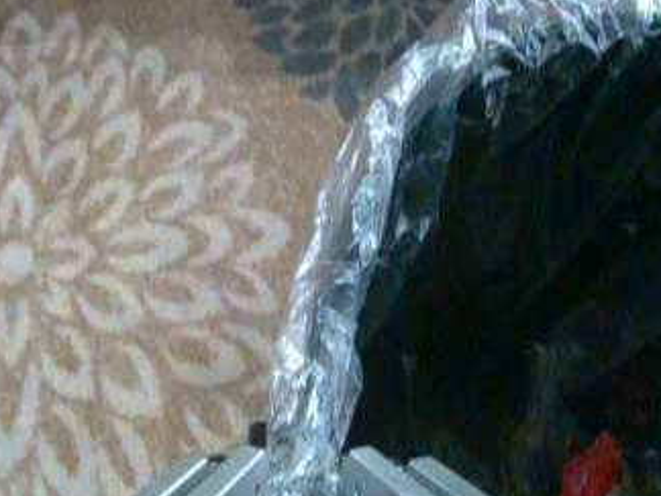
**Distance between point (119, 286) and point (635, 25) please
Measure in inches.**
16.0 in.

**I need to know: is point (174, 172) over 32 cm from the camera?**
Yes.

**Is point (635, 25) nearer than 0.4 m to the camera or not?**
Yes.

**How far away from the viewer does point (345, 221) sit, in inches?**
7.1 in.

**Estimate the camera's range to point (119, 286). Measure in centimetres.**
51.3 cm.

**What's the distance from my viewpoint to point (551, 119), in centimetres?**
22.5 cm.

